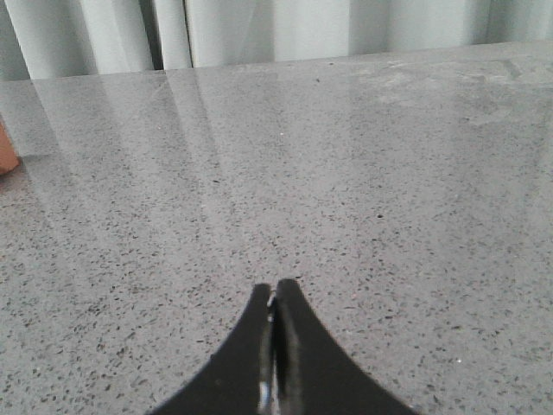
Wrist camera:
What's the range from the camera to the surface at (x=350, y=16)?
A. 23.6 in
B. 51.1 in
A
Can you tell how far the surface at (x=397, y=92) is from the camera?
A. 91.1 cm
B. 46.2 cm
B
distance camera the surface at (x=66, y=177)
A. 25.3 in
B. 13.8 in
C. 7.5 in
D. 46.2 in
B
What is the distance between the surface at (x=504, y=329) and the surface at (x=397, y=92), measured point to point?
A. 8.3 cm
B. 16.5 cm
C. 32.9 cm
C
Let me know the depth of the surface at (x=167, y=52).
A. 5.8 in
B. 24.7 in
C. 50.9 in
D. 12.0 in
B
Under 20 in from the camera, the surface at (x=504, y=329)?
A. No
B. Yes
B
